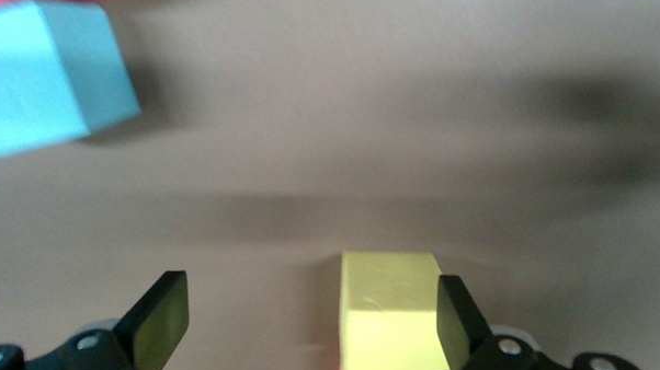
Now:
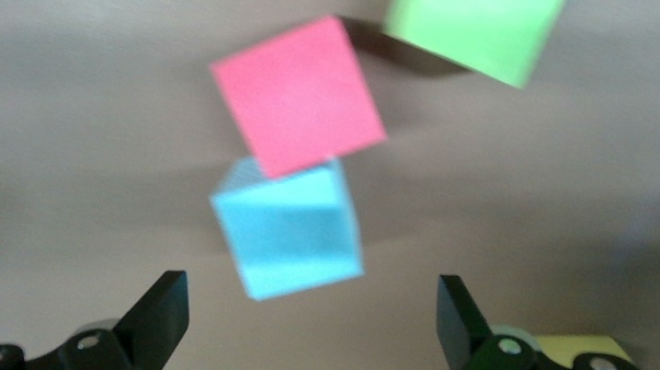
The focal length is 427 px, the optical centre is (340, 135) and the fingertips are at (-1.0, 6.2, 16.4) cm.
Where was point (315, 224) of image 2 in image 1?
[27, 75]
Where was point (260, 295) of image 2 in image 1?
out of view
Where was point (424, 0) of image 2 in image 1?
out of view
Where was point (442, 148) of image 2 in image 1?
[227, 25]
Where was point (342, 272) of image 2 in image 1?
[66, 134]
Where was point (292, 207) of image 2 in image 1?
out of view
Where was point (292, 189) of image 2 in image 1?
out of view
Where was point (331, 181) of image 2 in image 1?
[41, 21]
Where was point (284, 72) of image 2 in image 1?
out of view
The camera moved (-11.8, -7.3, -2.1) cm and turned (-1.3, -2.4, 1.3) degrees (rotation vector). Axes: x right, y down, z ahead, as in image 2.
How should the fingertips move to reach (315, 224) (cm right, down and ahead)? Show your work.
Match in image 1: (27, 75)
Lens distortion: small
Without the rotation = (27, 75) rotated by (1.3, 2.4, -1.3) degrees = (51, 74)
Shift in x = 51 - 315 = -264 px
Pixels from centre = 51 - 340 = -289 px
Depth = (focal length × move right - pixels from centre × move ahead) / shift = (427 × (-11.8) - (-289) × (-2.1)) / (-264) = (-5038.6 - 606.9) / (-264) = -5645.5 / (-264) = 21.4 cm
Right of the camera = (x - centre x) × depth / focal length = (315 - 340) × 21.4 / 427 = -1.3 cm
Down from the camera = (y - centre y) × depth / focal length = (224 - 135) × 21.4 / 427 = 4.5 cm
Offset = (right, down, depth) - fingertips = (-1.3, 4.5, 21.4) - (-1.0, 6.2, 16.4) = (-0.3, -1.7, 5.0) cm
Between the fingers? no
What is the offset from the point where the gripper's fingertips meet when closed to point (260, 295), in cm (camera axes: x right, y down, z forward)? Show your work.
Match in image 1: out of view, so can't triangulate
Estimated depth ≈ 22.2 cm
Right of the camera = (x - centre x) × depth / focal length = (260 - 340) × 22.2 / 427 = -4.2 cm
Down from the camera = (y - centre y) × depth / focal length = (295 - 135) × 22.2 / 427 = 8.3 cm
Offset = (right, down, depth) - fingertips = (-4.2, 8.3, 22.2) - (-1.0, 6.2, 16.4) = (-3.2, 2.1, 5.8) cm
Between the fingers? no
